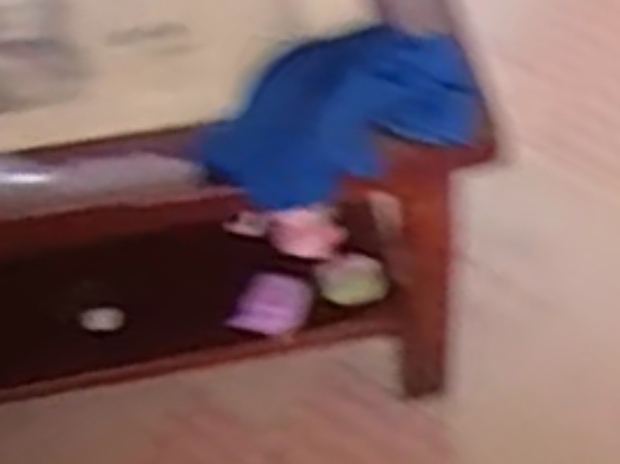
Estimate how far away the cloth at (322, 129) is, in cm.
125.8
